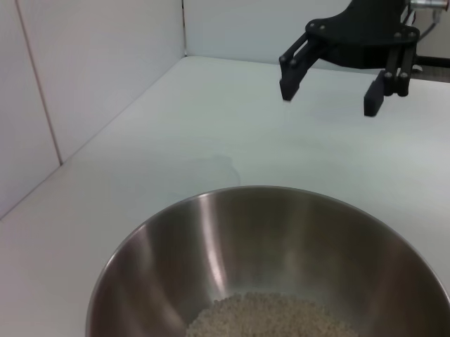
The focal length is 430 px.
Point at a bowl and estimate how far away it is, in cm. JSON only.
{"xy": [267, 266], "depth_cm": 36.6}
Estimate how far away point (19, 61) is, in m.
0.443
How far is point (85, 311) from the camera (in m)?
0.368
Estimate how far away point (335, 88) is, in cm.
70.8
